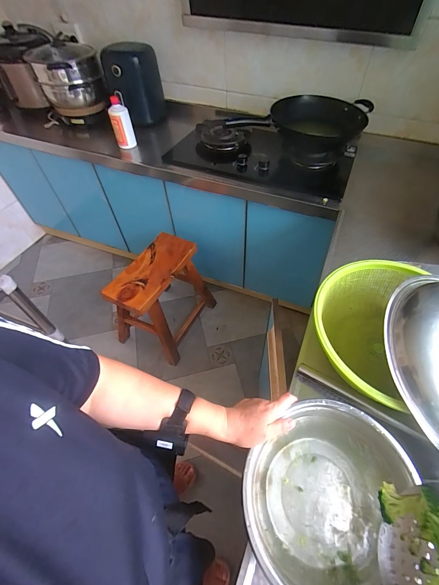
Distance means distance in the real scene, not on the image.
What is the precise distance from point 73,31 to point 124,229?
104.9 cm

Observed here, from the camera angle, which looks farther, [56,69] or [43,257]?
[43,257]

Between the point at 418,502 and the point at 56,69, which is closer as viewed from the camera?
the point at 418,502

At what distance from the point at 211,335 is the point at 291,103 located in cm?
113.2

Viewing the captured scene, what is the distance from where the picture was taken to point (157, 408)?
0.394 meters

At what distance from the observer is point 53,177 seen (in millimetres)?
1561

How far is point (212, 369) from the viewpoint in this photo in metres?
1.403

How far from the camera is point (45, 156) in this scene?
1.464m

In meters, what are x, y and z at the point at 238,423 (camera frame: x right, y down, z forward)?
(0.032, 0.197, 0.421)

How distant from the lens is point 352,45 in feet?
3.115

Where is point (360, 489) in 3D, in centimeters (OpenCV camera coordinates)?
(22.3, 30.9, 42.4)

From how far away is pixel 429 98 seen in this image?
97.0 centimetres

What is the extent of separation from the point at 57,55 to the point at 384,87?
144.3cm

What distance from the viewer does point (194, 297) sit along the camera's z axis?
1686mm

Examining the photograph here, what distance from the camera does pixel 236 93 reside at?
1.309 metres

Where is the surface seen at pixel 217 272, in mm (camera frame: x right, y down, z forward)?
(-3, -111, 1541)

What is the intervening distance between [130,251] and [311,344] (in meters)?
1.428

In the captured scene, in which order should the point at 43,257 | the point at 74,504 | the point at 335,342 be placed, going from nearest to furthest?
the point at 74,504 → the point at 335,342 → the point at 43,257

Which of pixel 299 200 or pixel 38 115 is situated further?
pixel 38 115

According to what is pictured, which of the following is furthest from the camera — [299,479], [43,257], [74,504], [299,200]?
[43,257]

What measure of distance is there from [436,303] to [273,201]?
69.6cm

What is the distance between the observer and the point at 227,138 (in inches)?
47.51

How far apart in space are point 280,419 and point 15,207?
2.134 m
